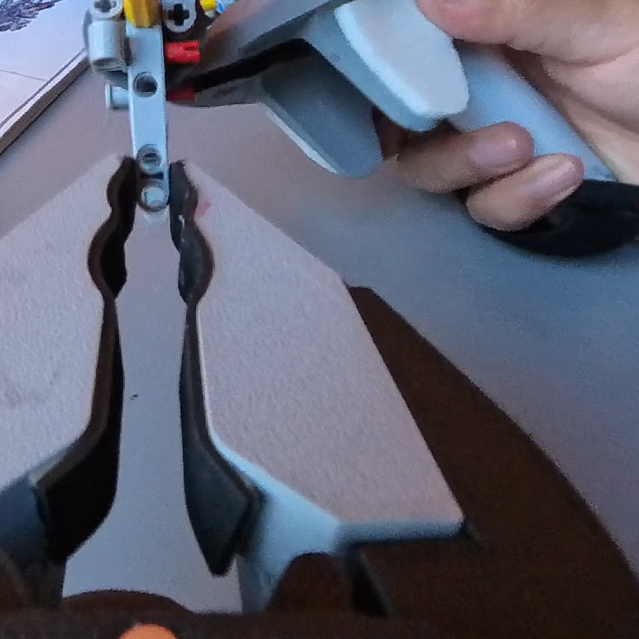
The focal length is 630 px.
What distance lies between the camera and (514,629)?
6.7cm

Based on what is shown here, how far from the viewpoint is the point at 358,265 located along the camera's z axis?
249 mm

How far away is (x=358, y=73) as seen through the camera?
0.593 ft

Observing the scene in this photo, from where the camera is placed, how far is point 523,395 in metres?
0.223

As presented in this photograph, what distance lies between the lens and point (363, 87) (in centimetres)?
18.3

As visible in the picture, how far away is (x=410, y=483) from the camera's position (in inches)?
2.99

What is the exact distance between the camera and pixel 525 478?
8.0 cm

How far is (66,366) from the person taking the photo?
0.255 ft

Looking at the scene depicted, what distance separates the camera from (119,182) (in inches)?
4.52
